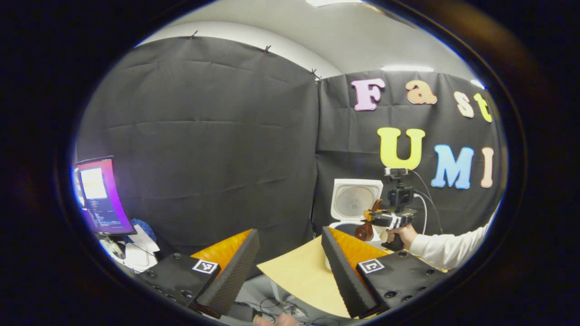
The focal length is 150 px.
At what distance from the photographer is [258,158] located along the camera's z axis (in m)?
0.880

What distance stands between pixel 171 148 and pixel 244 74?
0.677 m

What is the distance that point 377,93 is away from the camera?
877 millimetres

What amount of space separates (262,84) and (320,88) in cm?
72.5

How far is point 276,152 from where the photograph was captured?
3.183 feet

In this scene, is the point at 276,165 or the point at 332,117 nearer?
the point at 276,165

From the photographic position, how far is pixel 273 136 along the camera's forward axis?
3.106ft

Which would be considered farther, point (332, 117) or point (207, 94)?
point (332, 117)

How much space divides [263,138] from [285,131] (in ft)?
0.646

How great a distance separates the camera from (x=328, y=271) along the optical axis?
47.9cm

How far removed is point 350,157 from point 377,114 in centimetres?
45.7

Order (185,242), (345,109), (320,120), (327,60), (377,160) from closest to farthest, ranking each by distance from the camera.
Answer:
(185,242)
(377,160)
(345,109)
(320,120)
(327,60)

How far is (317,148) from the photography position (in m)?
1.287

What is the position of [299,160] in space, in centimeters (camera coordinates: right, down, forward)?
(7.5, -4.4, 112.3)

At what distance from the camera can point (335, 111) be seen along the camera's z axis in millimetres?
1173

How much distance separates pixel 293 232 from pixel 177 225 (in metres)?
0.902

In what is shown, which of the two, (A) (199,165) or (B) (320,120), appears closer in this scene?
(A) (199,165)

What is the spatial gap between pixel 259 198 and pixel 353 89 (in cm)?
127.4

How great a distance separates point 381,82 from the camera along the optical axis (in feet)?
2.729

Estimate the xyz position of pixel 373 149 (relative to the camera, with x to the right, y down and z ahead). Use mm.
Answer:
(617, -137, 937)

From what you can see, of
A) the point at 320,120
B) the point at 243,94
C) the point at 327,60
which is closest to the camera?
the point at 243,94

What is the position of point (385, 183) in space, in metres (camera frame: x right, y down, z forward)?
(0.678, 0.146, 0.863)

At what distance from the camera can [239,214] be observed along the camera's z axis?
2.615 feet
